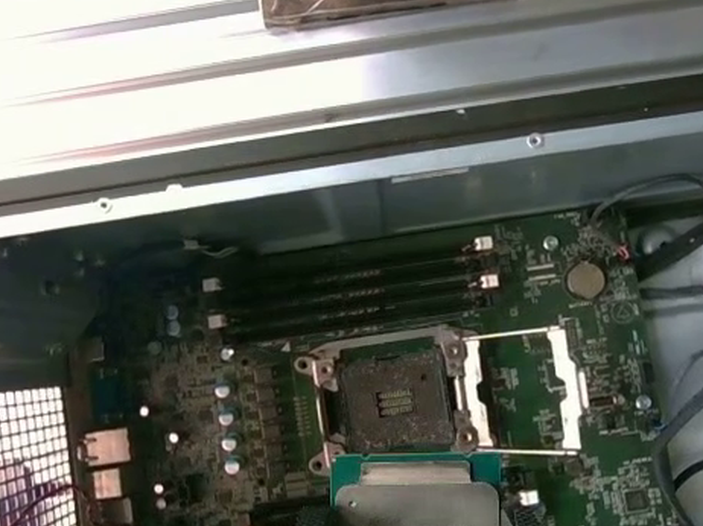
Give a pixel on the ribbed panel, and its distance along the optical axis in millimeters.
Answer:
[81,34], 398 millimeters

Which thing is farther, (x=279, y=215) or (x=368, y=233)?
(x=368, y=233)

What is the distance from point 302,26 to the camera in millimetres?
383

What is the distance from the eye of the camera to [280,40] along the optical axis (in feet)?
1.268

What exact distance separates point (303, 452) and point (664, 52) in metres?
0.318

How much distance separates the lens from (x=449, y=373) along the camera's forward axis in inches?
12.66

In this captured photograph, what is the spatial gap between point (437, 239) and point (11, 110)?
27.9 centimetres

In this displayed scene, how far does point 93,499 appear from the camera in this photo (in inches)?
11.97

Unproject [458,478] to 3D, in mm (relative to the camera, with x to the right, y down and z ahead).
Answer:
(29, 57, 156)

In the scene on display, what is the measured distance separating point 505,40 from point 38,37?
0.965 feet

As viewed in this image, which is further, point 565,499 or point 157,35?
point 157,35

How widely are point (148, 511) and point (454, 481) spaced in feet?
0.748

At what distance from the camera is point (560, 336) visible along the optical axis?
0.324 metres

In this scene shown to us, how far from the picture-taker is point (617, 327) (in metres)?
0.324

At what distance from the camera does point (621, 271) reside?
1.076 ft

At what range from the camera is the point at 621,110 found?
0.189m

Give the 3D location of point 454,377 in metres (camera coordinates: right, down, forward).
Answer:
(0.056, 0.062, 0.321)
